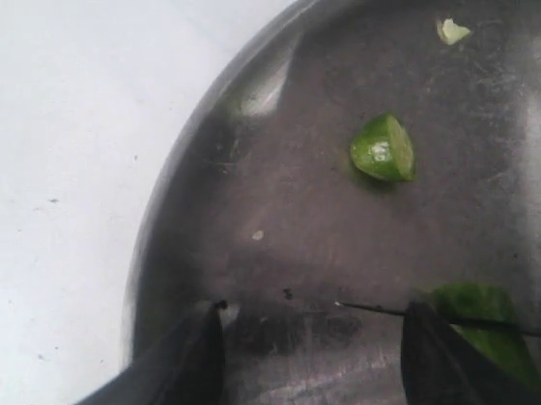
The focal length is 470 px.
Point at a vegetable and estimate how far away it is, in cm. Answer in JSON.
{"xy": [381, 149], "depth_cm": 14.9}
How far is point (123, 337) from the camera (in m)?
0.14
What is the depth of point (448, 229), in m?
0.17
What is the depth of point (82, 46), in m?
0.16
